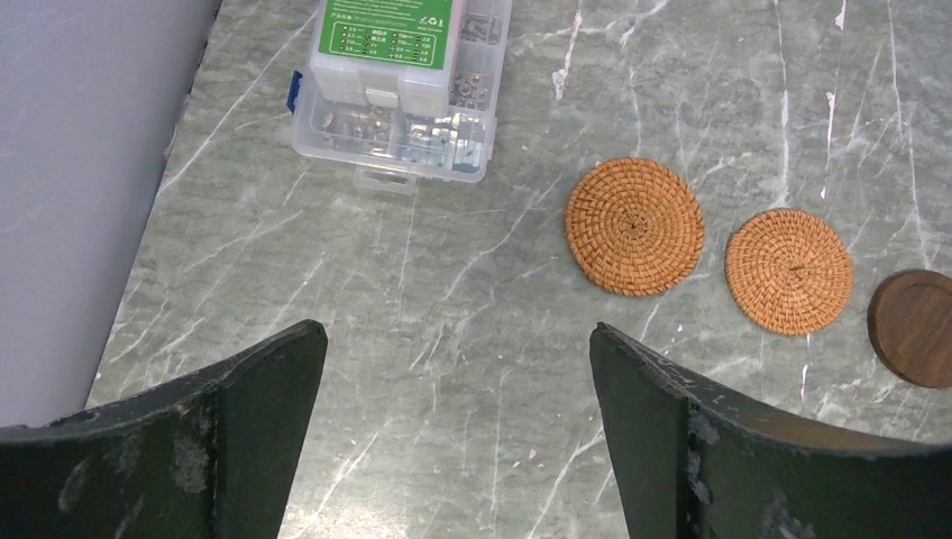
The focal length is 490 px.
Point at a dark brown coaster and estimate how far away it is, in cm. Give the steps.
Pixel: (911, 305)
Opposite edges: (909, 271), (909, 382)
Size in pixels = 382 - 271 = 111 px
Real size ≈ 8.6 cm
Depth = focal length · real size / size in pixels = 490 · 8.6 / 111 = 38.0 cm
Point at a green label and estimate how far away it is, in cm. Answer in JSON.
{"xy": [387, 30], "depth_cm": 29.2}
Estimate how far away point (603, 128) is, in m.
0.384
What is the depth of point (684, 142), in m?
0.386
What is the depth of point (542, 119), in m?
0.382
